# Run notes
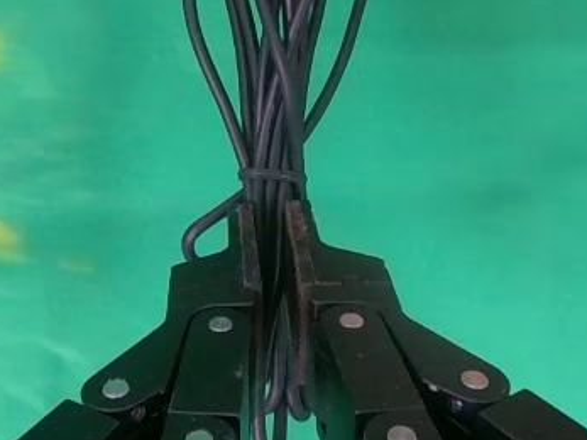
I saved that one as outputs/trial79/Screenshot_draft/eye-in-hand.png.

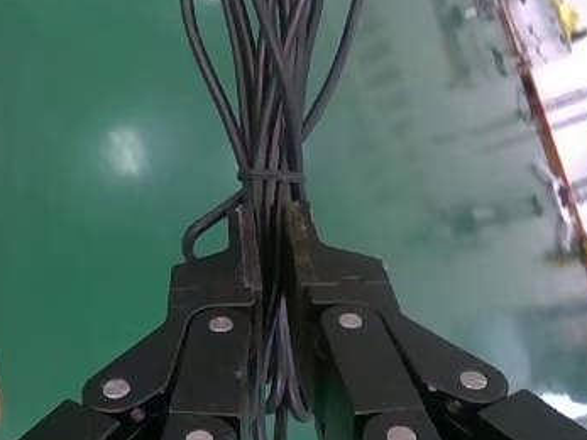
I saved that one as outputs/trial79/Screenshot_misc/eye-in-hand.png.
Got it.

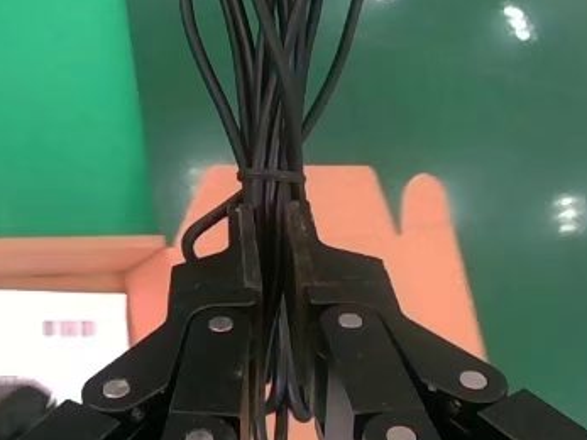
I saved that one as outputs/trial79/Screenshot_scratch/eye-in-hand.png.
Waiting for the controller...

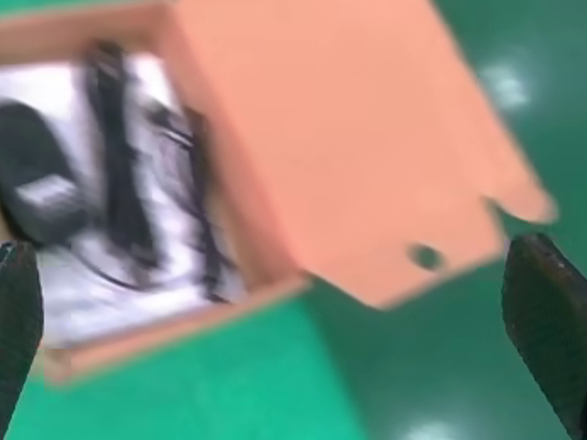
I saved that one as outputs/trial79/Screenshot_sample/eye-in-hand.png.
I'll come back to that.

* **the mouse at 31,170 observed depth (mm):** 475
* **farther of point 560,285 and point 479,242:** point 479,242
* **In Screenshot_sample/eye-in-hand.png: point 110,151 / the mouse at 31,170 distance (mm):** 59
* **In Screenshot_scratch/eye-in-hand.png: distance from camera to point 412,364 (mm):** 106
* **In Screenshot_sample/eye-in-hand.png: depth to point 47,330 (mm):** 450
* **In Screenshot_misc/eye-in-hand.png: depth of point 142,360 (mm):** 105
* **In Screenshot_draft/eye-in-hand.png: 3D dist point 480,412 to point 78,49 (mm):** 167
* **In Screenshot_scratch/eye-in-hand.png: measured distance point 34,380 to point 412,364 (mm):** 307
